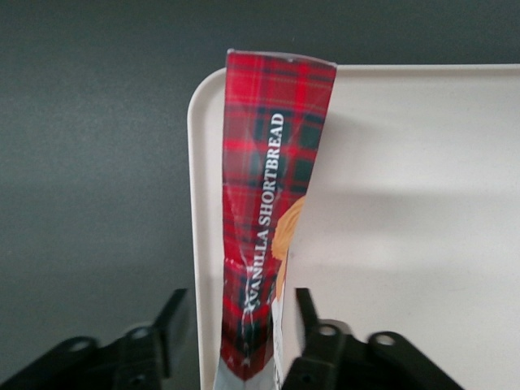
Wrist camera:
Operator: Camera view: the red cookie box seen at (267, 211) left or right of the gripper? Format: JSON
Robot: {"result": "right"}
